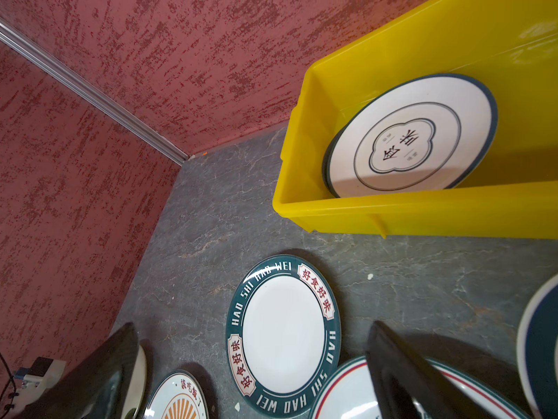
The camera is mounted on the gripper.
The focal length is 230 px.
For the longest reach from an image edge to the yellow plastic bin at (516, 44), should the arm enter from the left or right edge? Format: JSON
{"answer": "left"}

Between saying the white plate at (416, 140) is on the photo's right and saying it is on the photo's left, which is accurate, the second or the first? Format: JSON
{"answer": "the first"}

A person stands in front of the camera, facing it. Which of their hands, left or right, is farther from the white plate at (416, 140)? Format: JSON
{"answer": "right"}

